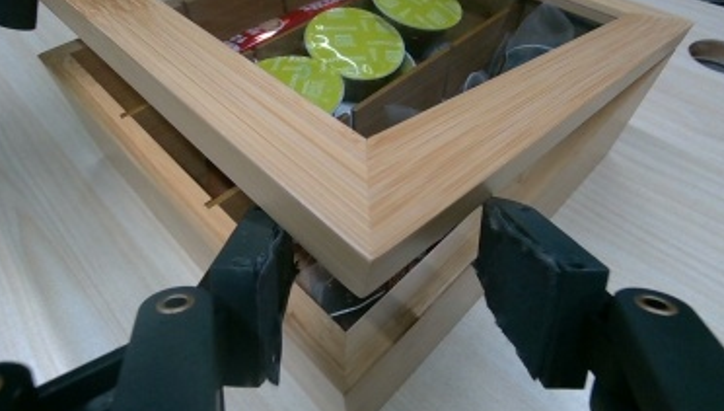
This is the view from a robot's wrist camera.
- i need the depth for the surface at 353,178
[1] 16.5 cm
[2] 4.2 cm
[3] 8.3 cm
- [3]
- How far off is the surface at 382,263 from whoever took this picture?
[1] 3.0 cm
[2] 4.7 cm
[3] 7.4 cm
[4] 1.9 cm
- [3]
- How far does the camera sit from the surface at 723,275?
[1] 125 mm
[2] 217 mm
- [2]
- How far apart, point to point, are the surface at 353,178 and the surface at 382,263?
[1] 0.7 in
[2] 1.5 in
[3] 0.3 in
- [1]
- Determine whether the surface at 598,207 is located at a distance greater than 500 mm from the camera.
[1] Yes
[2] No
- [2]
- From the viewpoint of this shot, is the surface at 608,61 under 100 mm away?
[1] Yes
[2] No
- [2]
